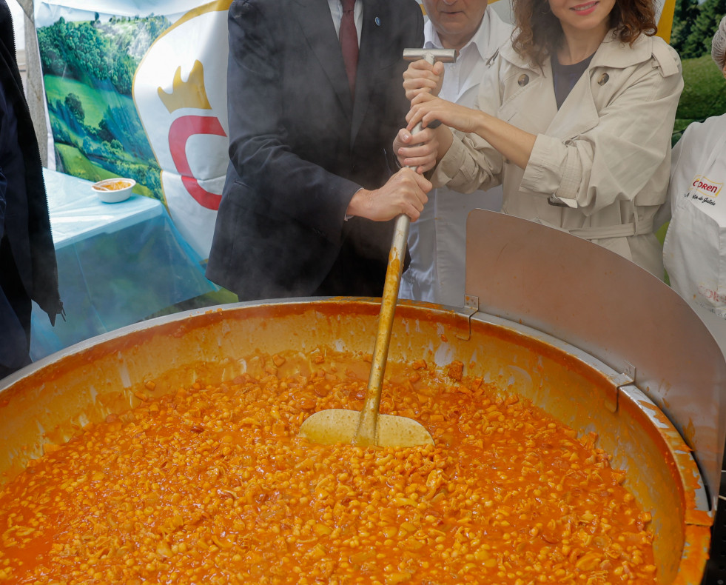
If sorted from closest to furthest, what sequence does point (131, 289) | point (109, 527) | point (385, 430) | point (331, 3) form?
point (109, 527)
point (385, 430)
point (331, 3)
point (131, 289)

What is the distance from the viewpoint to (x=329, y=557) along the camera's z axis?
1.45 metres

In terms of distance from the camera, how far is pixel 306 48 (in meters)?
2.24

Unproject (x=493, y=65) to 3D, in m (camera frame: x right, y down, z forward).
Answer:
(0.49, -0.85, 2.22)

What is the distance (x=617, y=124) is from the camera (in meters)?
1.85

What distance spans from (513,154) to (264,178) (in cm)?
91

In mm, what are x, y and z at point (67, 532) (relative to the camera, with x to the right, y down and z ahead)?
(-767, 622, 1533)

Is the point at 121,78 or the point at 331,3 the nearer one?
the point at 331,3

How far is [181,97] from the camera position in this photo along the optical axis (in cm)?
366

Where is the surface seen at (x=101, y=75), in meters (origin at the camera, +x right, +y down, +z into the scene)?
(-1.75, -1.45, 3.95)

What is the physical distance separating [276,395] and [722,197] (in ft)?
5.19

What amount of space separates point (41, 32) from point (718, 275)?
175 inches

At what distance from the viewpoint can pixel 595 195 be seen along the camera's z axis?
6.22ft

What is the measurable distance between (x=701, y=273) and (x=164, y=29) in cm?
329

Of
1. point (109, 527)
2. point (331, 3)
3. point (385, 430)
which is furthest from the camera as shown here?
point (331, 3)

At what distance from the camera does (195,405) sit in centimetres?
202

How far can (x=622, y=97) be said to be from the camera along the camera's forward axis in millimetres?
1882

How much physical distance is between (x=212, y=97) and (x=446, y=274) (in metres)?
1.82

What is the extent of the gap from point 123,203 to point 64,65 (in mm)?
1233

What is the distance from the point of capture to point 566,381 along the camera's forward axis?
182 cm

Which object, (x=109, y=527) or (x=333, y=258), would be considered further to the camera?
(x=333, y=258)

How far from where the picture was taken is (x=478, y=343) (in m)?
2.02

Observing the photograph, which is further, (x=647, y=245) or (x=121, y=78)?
(x=121, y=78)
